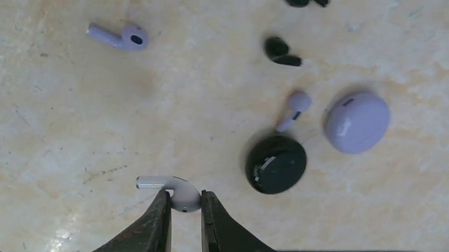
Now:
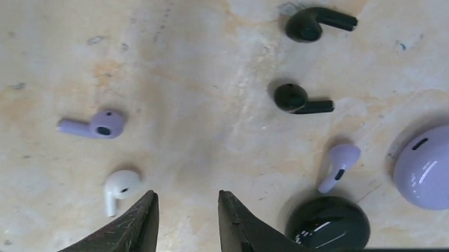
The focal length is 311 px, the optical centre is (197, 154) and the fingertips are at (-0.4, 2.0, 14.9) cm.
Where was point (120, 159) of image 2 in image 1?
[132, 73]
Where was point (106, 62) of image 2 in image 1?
out of view
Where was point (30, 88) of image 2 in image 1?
out of view
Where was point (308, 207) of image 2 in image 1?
[265, 143]
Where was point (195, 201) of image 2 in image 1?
[183, 125]
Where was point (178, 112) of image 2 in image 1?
[191, 41]
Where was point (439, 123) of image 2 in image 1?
[360, 91]
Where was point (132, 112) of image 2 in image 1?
[154, 33]
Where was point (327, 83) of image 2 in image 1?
[300, 43]
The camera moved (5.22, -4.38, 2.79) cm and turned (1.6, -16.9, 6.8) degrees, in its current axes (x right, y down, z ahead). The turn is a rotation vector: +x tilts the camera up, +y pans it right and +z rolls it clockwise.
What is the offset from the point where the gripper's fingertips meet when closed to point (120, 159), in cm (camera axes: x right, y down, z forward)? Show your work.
In image 1: (132, 73)
Lens distortion: small
Corrected for the turn = (132, 73) rotated by (-1.6, 16.9, -6.8) degrees = (216, 87)
Disparity in x = 216 - 120 = 96 px
Pixels from centre = 216 - 197 = 19 px
Depth = (focal length * move right - pixels from centre * move ahead) / disparity = (311 * 5.22 - 19 * 2.79) / 96 = (1623.42 - 53.01) / 96 = 1570.41 / 96 = 16.4 cm
Right of the camera = (x - centre x) * depth / focal length = (120 - 197) * 16.4 / 311 = -4.1 cm
Down from the camera = (y - centre y) * depth / focal length = (159 - 154) * 16.4 / 311 = 0.3 cm
Offset = (right, down, depth) - fingertips = (-4.1, 0.3, 16.4) - (-0.4, 2.0, 14.9) = (-3.7, -1.7, 1.5) cm
If I closed now, would that point be between the fingertips? no
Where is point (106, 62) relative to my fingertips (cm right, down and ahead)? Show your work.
In image 1: out of view, so can't triangulate
Estimated depth: about 14.0 cm
Right of the camera = (x - centre x) * depth / focal length = (106 - 197) * 14.0 / 311 = -4.1 cm
Down from the camera = (y - centre y) * depth / focal length = (62 - 154) * 14.0 / 311 = -4.1 cm
Offset = (right, down, depth) - fingertips = (-4.1, -4.1, 14.0) - (-0.4, 2.0, 14.9) = (-3.7, -6.1, -0.9) cm
If I closed now, would that point be between the fingertips? no
